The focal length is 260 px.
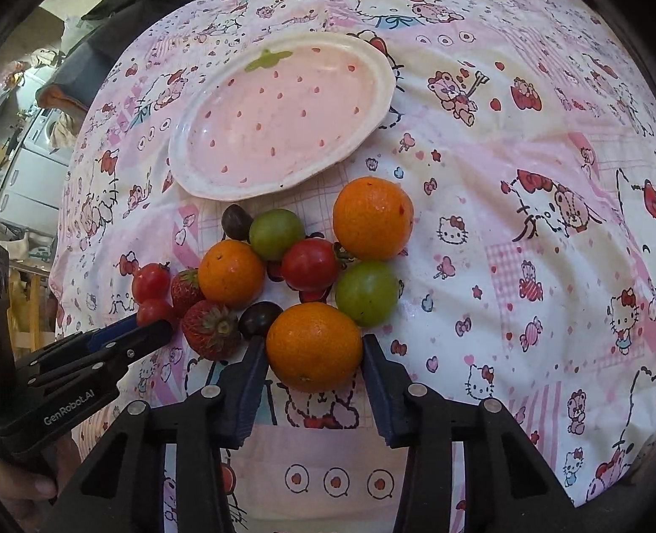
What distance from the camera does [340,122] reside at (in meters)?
0.177

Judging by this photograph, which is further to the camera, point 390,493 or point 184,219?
point 184,219

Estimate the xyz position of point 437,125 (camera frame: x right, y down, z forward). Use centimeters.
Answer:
(7.7, -9.7, 14.9)

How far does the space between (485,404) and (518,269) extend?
81 mm

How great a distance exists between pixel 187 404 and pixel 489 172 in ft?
0.590

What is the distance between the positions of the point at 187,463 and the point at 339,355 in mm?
70

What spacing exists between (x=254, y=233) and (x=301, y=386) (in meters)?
0.090

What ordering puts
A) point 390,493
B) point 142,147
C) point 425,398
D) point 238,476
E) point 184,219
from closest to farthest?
point 425,398 → point 390,493 → point 238,476 → point 184,219 → point 142,147

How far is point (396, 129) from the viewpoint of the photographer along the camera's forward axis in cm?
15.0

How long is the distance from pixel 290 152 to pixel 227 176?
0.053m

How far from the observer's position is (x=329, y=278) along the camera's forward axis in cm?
13.6

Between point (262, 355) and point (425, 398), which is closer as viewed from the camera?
point (425, 398)

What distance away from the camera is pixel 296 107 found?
0.634ft

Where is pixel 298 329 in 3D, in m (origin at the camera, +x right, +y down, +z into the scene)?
(-0.012, 0.025, 0.102)

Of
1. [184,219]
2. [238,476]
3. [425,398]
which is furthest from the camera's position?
[184,219]

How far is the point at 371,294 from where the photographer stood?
0.117 m

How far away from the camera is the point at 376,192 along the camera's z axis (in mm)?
118

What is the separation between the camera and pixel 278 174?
0.175m

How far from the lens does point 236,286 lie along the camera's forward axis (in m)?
0.140

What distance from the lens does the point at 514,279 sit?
111 millimetres

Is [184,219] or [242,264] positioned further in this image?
[184,219]

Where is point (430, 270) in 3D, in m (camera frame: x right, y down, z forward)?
(0.054, 0.002, 0.130)

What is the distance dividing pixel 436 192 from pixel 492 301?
2.67 inches
